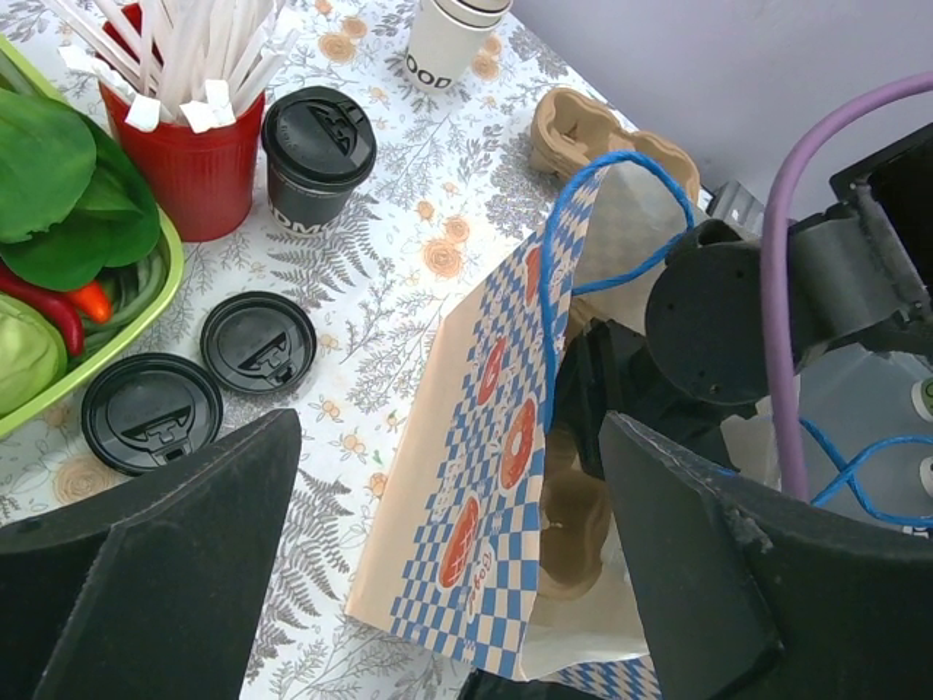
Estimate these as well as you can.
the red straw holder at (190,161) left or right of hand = Left
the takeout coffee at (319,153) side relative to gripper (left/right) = Left
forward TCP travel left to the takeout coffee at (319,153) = 317 millimetres
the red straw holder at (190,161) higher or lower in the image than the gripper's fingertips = Higher
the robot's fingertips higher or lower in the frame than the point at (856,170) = Lower
